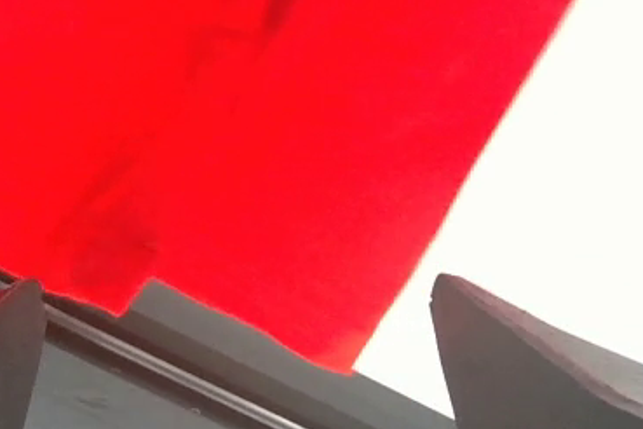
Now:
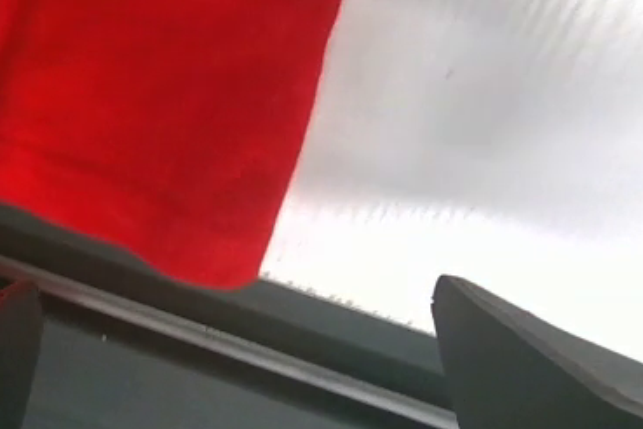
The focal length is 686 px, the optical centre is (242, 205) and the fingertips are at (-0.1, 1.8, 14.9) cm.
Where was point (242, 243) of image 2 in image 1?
[356, 334]
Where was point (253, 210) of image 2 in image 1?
[370, 306]
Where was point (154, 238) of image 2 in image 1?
[292, 326]
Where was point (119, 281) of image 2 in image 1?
[214, 367]
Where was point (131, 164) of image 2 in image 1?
[283, 260]
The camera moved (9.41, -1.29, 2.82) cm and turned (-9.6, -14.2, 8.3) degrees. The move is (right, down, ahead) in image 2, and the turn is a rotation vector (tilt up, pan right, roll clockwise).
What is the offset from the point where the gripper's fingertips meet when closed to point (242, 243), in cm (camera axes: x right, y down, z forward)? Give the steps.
Same point in image 1: (356, 334)
Lens distortion: small
With the camera's turn undone = (356, 334) rotated by (9.6, 14.2, -8.3) degrees = (549, 191)
Disparity in x = 549 - 242 = 307 px
Pixels from centre = 549 - 242 = 307 px
Depth = (focal length × move right - pixels from centre × move ahead) / disparity = (686 × 9.41 - 307 × 2.82) / 307 = (6455.26 - 865.74) / 307 = 5589.52 / 307 = 18.2 cm
Right of the camera = (x - centre x) × depth / focal length = (242 - 242) × 18.2 / 686 = 0.0 cm
Down from the camera = (y - centre y) × depth / focal length = (243 - 205) × 18.2 / 686 = 1.0 cm
Offset = (right, down, depth) - fingertips = (0.0, 1.0, 18.2) - (-0.1, 1.8, 14.9) = (0.1, -0.8, 3.3) cm
Between the fingers? no
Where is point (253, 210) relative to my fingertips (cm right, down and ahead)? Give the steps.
Same point in image 1: (370, 306)
Lens distortion: small
With the camera's turn undone = (370, 306) rotated by (9.6, 14.2, -8.3) degrees = (562, 160)
Disparity in x = 562 - 253 = 309 px
Pixels from centre = 562 - 242 = 320 px
Depth = (focal length × move right - pixels from centre × move ahead) / disparity = (686 × 9.41 - 320 × 2.82) / 309 = (6455.26 - 902.4) / 309 = 5552.86 / 309 = 18.0 cm
Right of the camera = (x - centre x) × depth / focal length = (253 - 242) × 18.0 / 686 = 0.3 cm
Down from the camera = (y - centre y) × depth / focal length = (210 - 205) × 18.0 / 686 = 0.1 cm
Offset = (right, down, depth) - fingertips = (0.3, 0.1, 18.0) - (-0.1, 1.8, 14.9) = (0.4, -1.7, 3.1) cm
Between the fingers? no
